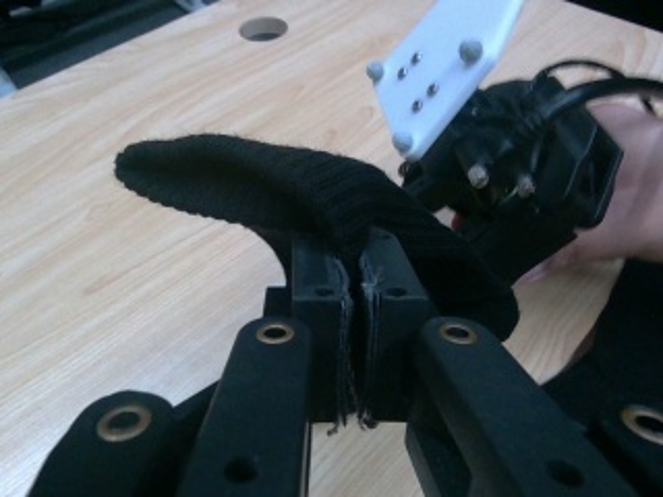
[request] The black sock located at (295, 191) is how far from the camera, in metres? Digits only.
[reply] 0.099
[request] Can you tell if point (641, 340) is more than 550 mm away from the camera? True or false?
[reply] False.
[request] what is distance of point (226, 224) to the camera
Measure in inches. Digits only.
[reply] 11.8
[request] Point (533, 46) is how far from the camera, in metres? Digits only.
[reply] 0.431
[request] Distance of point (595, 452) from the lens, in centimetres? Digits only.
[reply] 5.3
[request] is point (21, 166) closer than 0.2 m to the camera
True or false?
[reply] False.
